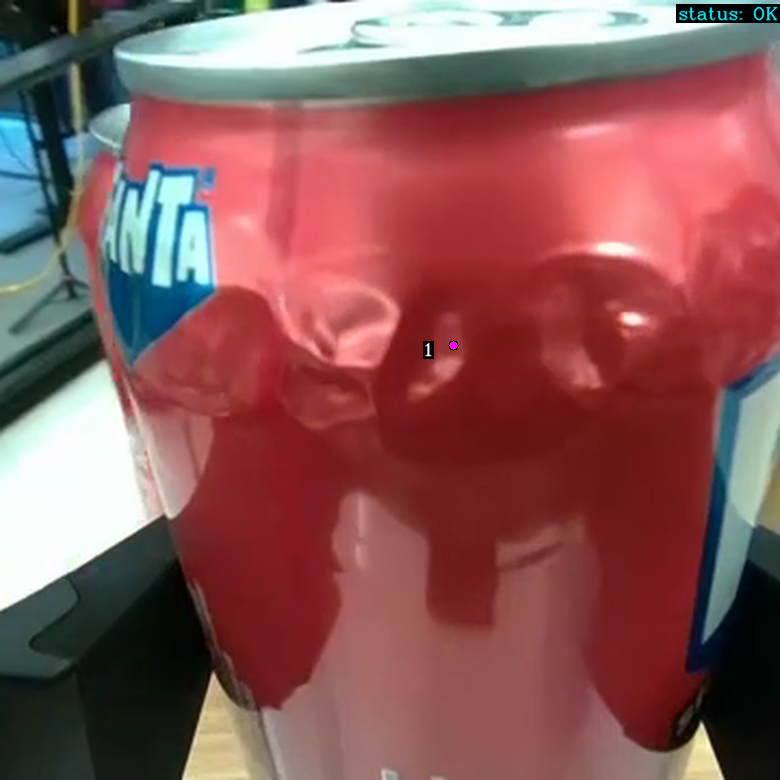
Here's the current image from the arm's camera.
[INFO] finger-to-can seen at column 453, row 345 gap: 6 cm
